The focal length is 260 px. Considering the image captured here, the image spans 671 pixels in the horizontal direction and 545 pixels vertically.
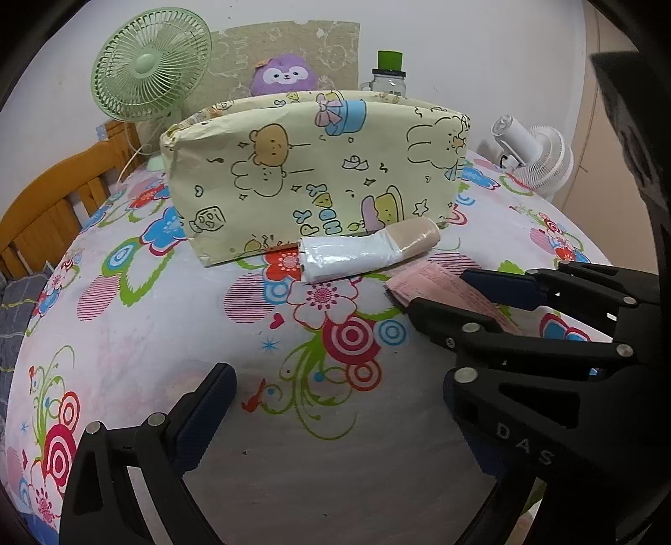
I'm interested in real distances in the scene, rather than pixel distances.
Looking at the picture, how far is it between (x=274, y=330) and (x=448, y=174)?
15.6 cm

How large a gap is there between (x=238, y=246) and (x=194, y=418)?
0.116 metres

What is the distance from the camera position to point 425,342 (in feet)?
0.425

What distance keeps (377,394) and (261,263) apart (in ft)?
0.373

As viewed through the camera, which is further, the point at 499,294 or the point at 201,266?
the point at 201,266

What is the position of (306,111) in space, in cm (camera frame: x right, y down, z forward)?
(-1.6, -9.2, 10.6)

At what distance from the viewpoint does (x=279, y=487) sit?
81mm

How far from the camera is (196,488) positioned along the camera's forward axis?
0.248 feet

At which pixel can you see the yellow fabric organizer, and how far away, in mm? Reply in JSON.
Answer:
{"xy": [310, 176], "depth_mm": 137}

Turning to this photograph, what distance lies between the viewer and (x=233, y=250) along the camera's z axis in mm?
161

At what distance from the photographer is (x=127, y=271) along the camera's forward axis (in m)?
0.168

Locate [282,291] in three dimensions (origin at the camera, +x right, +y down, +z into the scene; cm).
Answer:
(-3.4, -0.1, 15.3)

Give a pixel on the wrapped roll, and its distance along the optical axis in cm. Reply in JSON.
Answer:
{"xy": [365, 250], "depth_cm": 15.4}

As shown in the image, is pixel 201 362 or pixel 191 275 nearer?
pixel 201 362

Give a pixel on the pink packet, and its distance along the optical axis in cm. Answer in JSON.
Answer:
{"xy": [424, 279], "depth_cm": 15.0}

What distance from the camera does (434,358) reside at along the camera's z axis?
12.3 centimetres

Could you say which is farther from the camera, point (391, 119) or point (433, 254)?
point (433, 254)

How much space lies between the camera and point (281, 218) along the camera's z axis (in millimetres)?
153

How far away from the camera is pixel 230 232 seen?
5.87 inches

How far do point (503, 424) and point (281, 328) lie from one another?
0.114m

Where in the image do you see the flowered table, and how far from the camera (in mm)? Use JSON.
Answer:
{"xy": [139, 336], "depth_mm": 128}
